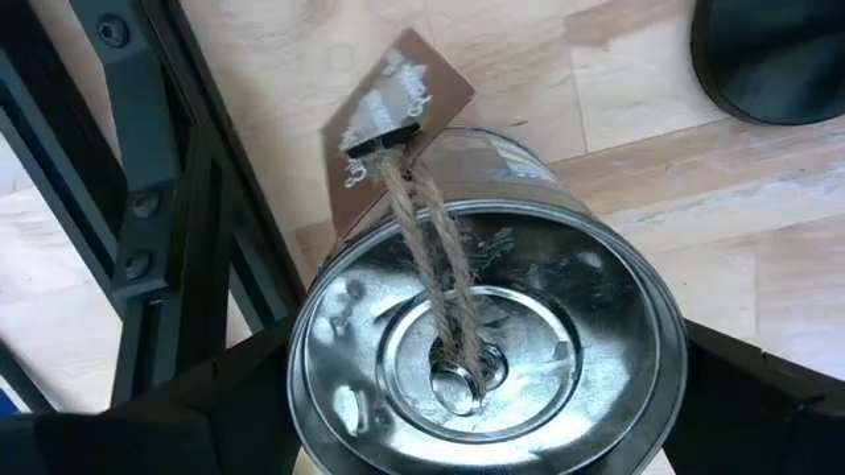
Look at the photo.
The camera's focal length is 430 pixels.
gap fingertips the silver holder seen at column 487, row 350 ... 31 mm
